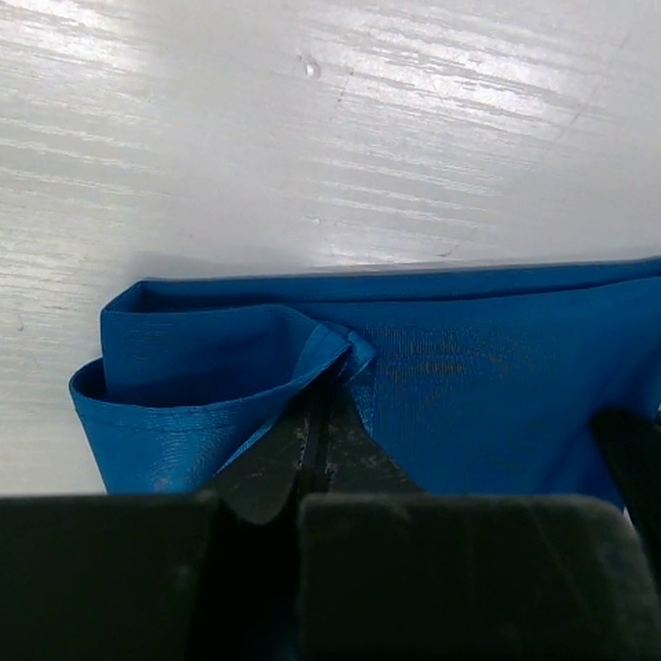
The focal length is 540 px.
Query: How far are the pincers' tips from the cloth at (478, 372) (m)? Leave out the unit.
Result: 0.05
